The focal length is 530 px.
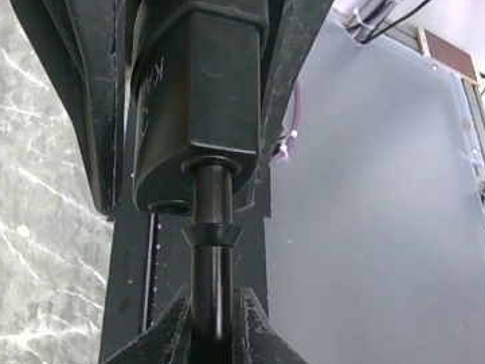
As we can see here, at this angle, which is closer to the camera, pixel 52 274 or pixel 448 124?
pixel 52 274

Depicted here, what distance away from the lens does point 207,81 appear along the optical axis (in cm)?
11.0

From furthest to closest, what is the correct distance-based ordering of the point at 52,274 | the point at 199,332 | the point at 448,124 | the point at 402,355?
the point at 448,124 → the point at 402,355 → the point at 52,274 → the point at 199,332

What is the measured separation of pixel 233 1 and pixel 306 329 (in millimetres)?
435

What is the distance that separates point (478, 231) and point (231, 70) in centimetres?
72.3

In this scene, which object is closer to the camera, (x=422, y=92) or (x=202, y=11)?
(x=202, y=11)

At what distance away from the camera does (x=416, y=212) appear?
690mm

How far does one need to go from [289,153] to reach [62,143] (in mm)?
257

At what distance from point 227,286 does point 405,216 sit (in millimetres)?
601

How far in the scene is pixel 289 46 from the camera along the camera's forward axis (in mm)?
144

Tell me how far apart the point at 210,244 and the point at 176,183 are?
0.059 feet

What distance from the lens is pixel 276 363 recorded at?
0.089 metres

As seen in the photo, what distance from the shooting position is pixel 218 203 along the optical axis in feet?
0.363

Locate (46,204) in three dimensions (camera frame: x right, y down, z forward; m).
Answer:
(-0.164, 0.020, 0.441)

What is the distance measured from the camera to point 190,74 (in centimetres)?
11.0

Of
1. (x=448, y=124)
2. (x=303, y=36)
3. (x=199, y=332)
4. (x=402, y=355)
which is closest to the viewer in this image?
(x=199, y=332)

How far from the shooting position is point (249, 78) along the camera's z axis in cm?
11.4

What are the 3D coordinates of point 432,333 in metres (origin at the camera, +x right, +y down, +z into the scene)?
(0.219, 0.175, 0.591)

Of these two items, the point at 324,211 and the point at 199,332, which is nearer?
the point at 199,332

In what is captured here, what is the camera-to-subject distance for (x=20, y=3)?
0.527 feet

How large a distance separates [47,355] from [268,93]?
0.319 meters

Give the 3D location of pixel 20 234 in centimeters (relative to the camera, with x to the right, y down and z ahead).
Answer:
(-17.7, 4.2, 41.8)

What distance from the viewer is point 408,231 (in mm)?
661
